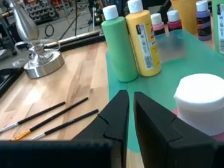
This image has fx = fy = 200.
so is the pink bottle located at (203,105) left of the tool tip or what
nope
